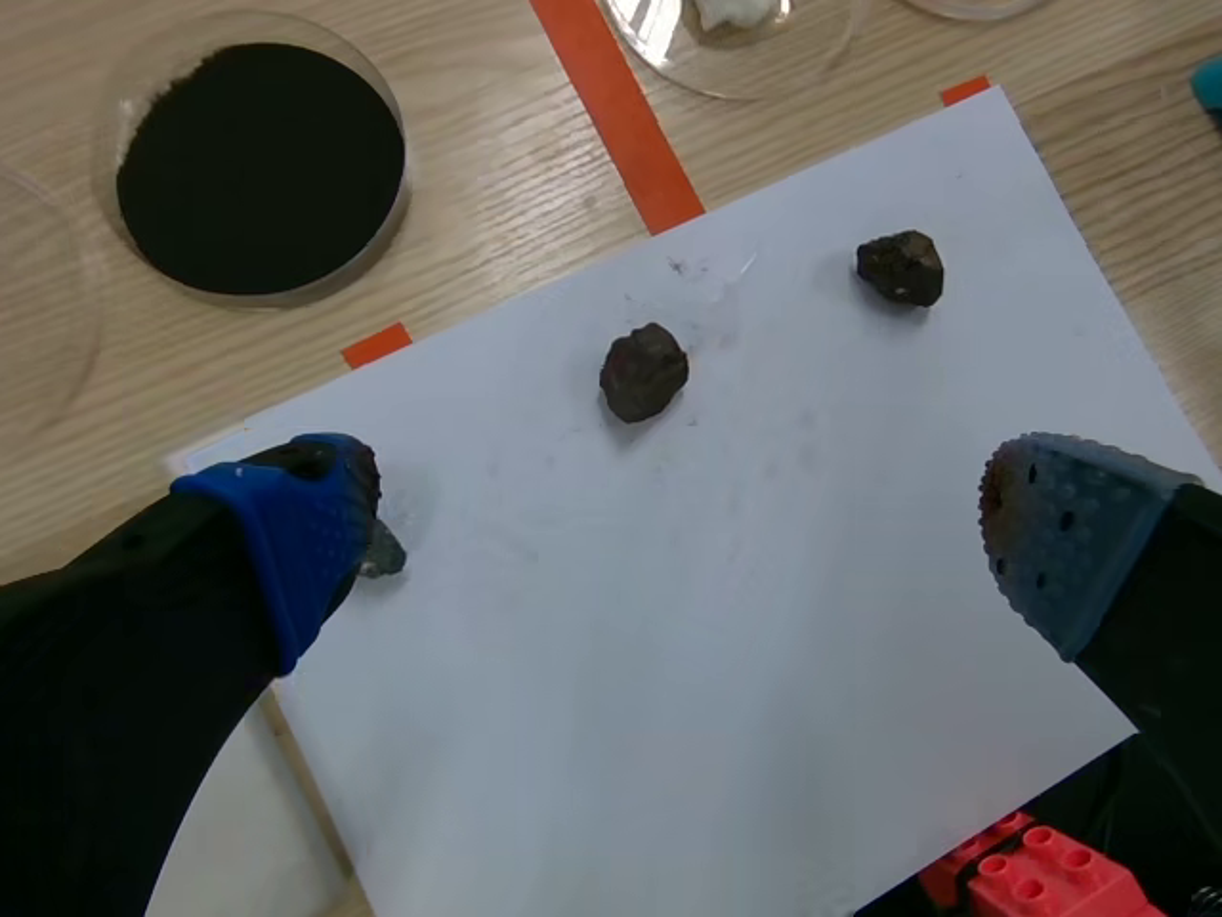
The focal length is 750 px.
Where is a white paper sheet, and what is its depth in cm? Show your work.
Position in the image: (694, 663)
Edges: (314, 770), (1164, 388)
Apparent size = √((1164 - 314)² + (770 - 388)²) = 932 px
Physical size ≈ 29.6 cm
Depth = focal length · physical size / apparent size = 750 · 29.6 / 932 = 23.8 cm
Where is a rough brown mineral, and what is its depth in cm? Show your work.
Position in the image: (642, 373)
Edges: (603, 393), (682, 353)
Apparent size = √((682 - 603)² + (393 - 353)²) = 89 px
Physical size ≈ 2.5 cm
Depth = focal length · physical size / apparent size = 750 · 2.5 / 89 = 21.1 cm
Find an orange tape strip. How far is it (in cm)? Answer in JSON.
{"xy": [579, 33], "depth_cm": 24.4}
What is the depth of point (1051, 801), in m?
0.233
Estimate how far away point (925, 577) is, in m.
0.236
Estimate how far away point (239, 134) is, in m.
0.223
